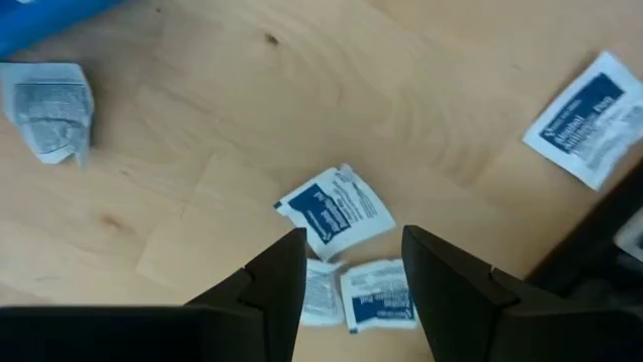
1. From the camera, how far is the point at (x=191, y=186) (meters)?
0.172 m
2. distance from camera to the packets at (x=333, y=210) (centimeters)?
17.3 cm
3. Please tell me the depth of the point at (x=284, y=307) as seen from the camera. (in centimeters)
7.2 cm
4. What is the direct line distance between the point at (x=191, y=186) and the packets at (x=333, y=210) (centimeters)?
7.5 cm
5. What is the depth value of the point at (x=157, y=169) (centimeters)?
16.8 cm
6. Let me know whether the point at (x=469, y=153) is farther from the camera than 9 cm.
yes
